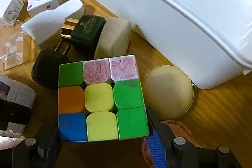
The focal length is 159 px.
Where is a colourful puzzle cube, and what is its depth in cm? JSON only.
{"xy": [100, 98], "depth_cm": 9.6}
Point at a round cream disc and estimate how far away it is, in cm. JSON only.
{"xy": [167, 90], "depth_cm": 13.5}
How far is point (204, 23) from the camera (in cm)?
8.1
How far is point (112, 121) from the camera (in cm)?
8.9
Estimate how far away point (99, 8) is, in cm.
20.7
